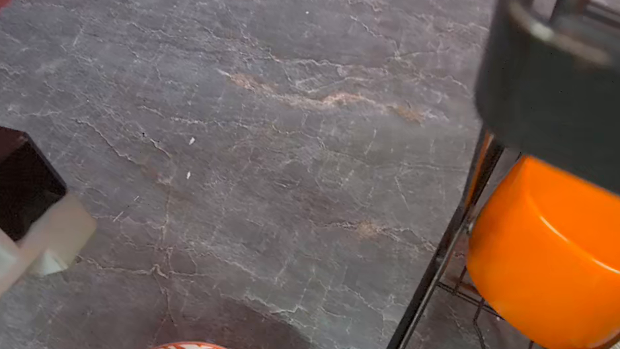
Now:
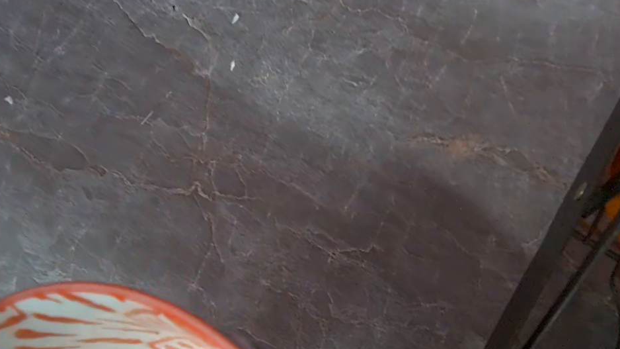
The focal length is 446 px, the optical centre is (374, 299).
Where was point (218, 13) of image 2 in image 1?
[178, 137]
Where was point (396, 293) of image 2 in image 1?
[316, 343]
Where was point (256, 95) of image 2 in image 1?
[206, 196]
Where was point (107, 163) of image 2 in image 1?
[83, 253]
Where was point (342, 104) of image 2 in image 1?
[273, 201]
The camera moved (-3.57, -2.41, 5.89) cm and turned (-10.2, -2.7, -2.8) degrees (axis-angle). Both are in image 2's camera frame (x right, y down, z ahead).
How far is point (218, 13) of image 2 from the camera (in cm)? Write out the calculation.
Same point in image 1: (178, 137)
Lens distortion: small, but non-square pixels can throw off triangulation
Depth ≈ 26.9 cm
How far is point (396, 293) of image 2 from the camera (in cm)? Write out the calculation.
Same point in image 1: (316, 343)
Lens distortion: small
Without the rotation = (316, 343) rotated by (10.2, 2.7, 2.8) degrees = (337, 261)
Shift in x = 337 - 396 = -59 px
Pixels from centre = 337 - 374 = -37 px
Depth = (focal length * move right - pixels from centre * move ahead) / shift = (446 * (-3.57) - (-37) * 5.89) / (-59) = (-1592.22 - (-217.93)) / (-59) = -1374.29 / (-59) = 23.3 cm
